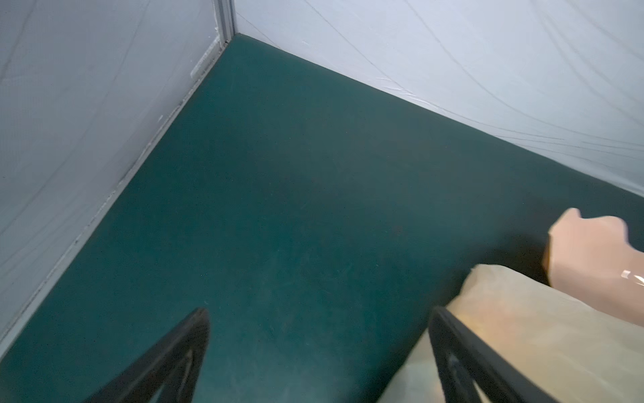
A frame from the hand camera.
Query: In terms of distance to the camera, which is greater: the spot at (516, 377) or the spot at (201, 142)?
Result: The spot at (201, 142).
Query: I need to know: is the spot at (70, 242) over 100 millimeters from the camera? (Y/N)
Result: Y.
Query: Work out how far the spot at (446, 266) is from the camera's viewpoint. Roughly is fine.
Result: Approximately 355 millimeters.
Query: Give me the range from the camera to the spot at (234, 337). Roughly is fine.
Result: Approximately 270 millimeters.
Query: The spot at (446, 266) and the spot at (234, 337): distance? Roughly is fine.
Result: Approximately 318 millimeters.
Query: Figure out the depth difference between the spot at (317, 166) and the closer spot at (175, 252)
Roughly is fine.
Result: Approximately 92 millimeters.
